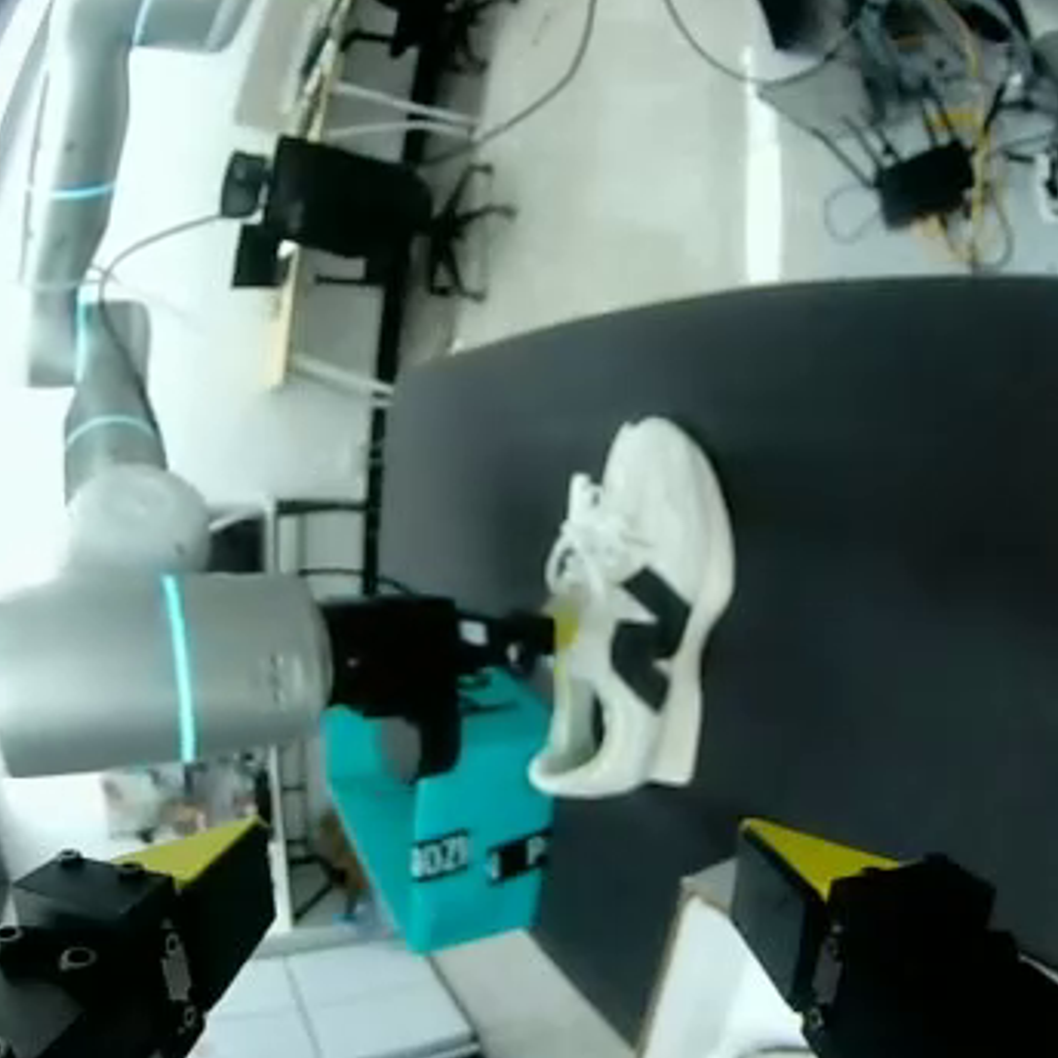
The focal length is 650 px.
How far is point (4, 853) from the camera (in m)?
2.792
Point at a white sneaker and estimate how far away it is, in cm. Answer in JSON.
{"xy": [644, 555], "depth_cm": 43.9}
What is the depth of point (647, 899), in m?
0.533
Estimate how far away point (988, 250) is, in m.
0.714
